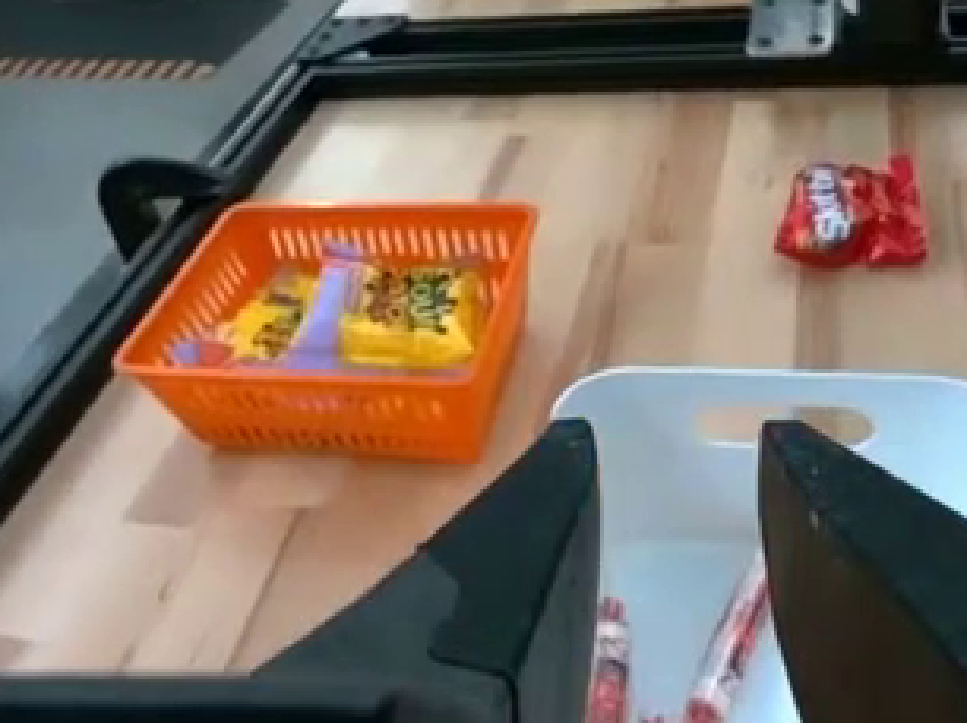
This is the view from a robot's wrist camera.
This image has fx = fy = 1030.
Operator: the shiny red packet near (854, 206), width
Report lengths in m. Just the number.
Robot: 0.06
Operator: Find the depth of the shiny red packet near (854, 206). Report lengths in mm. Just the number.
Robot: 474
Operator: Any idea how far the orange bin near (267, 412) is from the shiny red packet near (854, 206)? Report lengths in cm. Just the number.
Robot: 27
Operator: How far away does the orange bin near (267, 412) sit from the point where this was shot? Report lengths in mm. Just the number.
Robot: 405
